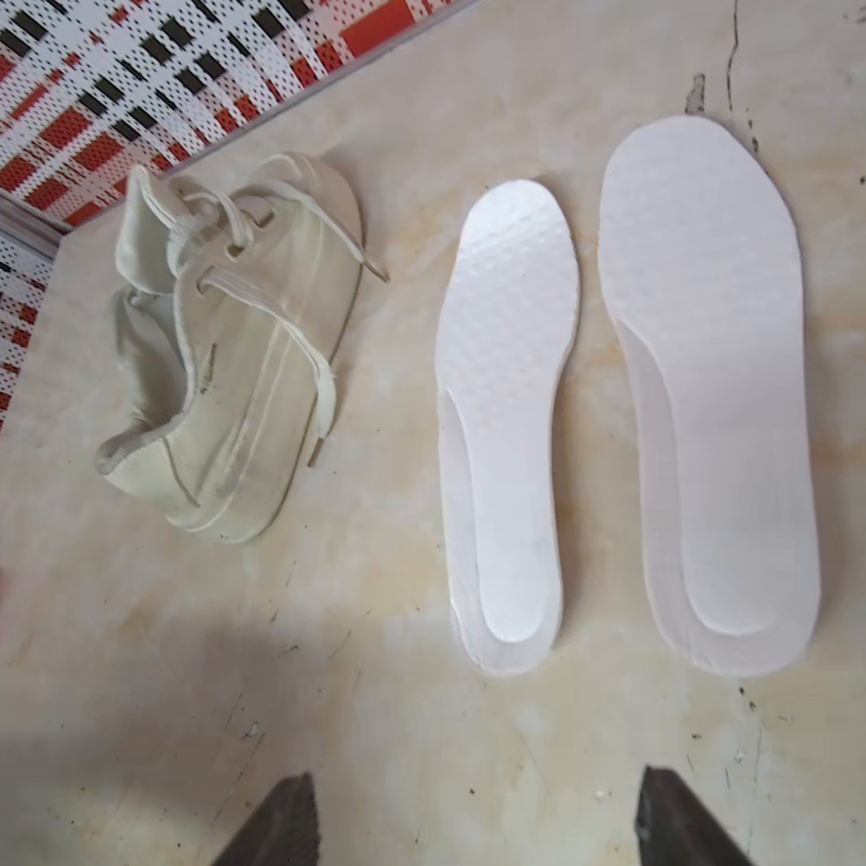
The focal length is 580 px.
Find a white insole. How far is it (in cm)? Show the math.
Position in the image: (702, 267)
Endpoints: (683, 117), (745, 675)
Size in the image = sqrt((745 - 683)^2 + (675 - 117)^2) = 561 px
Actual size ≈ 24.0 cm
Depth = focal length * actual size / size in the image = 580 * 24.0 / 561 = 24.8 cm
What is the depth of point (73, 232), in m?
0.750
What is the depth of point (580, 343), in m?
0.288
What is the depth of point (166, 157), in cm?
63.3
